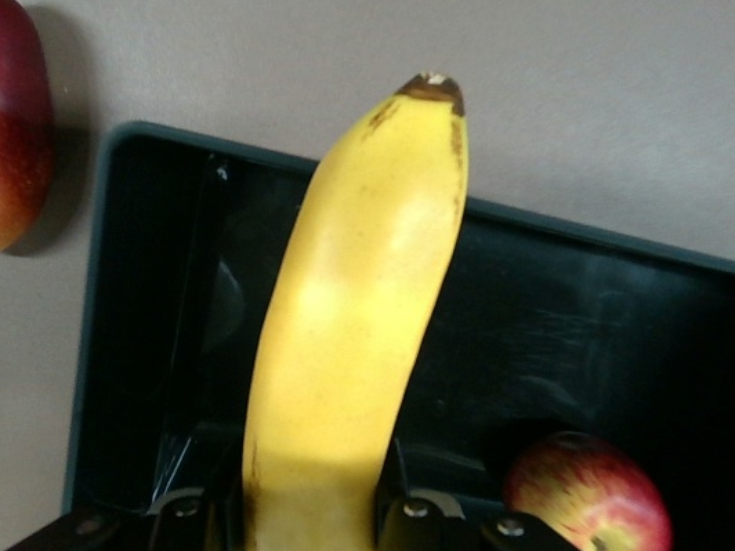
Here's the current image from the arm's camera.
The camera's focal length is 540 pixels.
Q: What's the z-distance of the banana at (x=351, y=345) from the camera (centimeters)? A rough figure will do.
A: I'd estimate 12 cm.
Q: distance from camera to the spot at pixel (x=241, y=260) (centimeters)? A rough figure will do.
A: 28 cm or so.
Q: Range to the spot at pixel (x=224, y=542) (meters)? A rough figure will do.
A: Its depth is about 0.12 m.
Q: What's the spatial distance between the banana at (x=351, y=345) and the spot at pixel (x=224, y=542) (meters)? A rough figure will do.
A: Close to 0.06 m.
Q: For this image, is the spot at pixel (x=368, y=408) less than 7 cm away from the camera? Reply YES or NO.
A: NO
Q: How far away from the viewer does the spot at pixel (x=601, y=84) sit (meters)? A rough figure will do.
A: I'd say 0.27 m.
